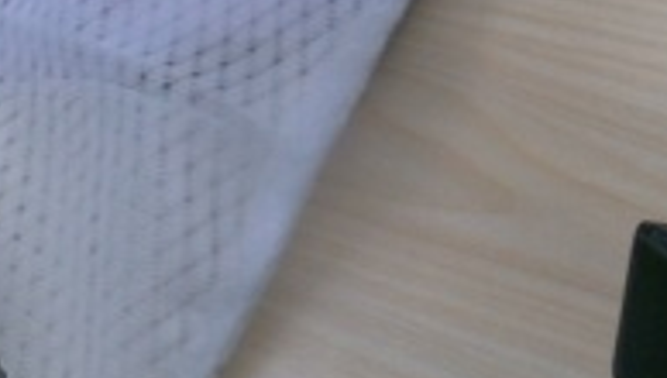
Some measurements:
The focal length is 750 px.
**Question:** How much distance separates the camera from the spot at pixel (108, 259) in cm? Reply in plain English.
**Answer:** I'd estimate 16.7 cm.

**Question:** how far away is the bag @ (25, 91) from the camera in this shot
Use cm. Reply in plain English.
**Answer:** It's 18.9 cm away.

**Question:** Compute the norm of the vector from the spot at pixel (108, 259) to the bag @ (25, 91). Use cm. Reply in plain English.
**Answer:** That's roughly 5.6 cm.

**Question:** Is the spot at pixel (541, 53) farther from the camera than the spot at pixel (407, 317), or is it the other way around? Reply in plain English.
**Answer:** It would be the spot at pixel (541, 53).

**Question:** Is the spot at pixel (342, 60) at less than 30 cm from the camera? Write 1 for yes and 0 for no.
**Answer:** 1

**Question:** What is the depth value of the spot at pixel (60, 104) in cm? Reply in plain English.
**Answer:** Somewhere near 18.5 cm.

**Question:** Compute the depth of the spot at pixel (630, 8) in camera coordinates. Use cm. Reply in plain English.
**Answer:** Maybe 21.1 cm.

